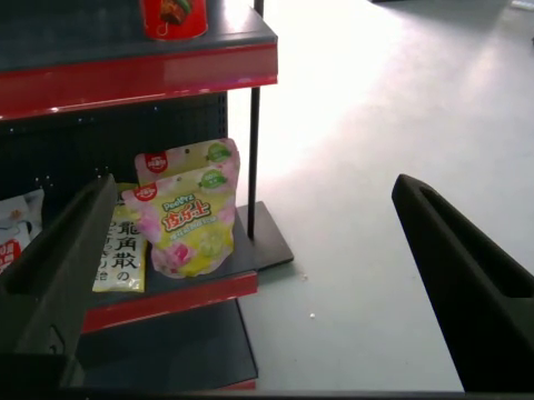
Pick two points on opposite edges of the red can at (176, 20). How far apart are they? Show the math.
Physical size ≈ 6.0 cm
Endpoints: (144, 20), (206, 20)
Size in the image = 206 - 144 = 62 px
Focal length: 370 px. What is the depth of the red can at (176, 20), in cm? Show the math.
Distance from the camera = focal length · physical size / size in the image = 370 · 6.0 / 62 = 35.8 cm
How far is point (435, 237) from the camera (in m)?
0.10
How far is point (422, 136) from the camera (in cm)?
176.5
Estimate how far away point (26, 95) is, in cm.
32.6
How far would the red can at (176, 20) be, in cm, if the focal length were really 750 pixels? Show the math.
Distance from the camera = focal length · physical size / size in the image = 750 · 6.0 / 62 = 72.6 cm
